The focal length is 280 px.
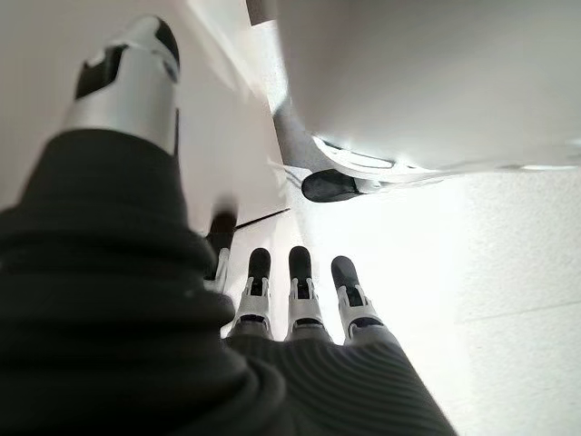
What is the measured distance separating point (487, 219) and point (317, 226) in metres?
0.302

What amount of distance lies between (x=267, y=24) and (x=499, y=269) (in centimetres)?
61.7

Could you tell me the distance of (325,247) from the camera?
559mm

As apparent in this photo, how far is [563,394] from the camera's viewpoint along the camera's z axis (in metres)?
0.536

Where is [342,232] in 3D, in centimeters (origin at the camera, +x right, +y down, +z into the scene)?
(14.0, 5.9, 55.6)

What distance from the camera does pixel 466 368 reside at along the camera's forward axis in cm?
55.6

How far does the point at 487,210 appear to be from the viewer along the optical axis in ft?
1.731

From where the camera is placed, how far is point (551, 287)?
522 mm

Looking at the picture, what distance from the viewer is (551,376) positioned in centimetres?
53.7

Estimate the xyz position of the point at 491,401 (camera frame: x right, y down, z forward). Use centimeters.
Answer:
(41.7, 37.6, 55.3)

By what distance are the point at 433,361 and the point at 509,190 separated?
1.142 feet

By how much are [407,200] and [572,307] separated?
341 mm

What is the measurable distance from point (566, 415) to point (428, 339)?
0.286 metres

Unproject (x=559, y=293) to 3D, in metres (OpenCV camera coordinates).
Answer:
(0.515, 0.164, 0.521)

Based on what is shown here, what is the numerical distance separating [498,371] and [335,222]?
40.9cm

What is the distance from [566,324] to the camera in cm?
52.4

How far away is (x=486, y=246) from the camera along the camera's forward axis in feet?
1.746

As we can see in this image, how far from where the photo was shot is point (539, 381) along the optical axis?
540 millimetres
